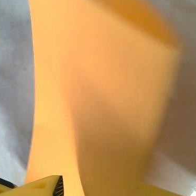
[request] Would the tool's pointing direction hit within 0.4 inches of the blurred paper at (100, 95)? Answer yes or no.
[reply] No
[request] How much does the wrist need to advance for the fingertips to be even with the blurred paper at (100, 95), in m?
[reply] 0.050
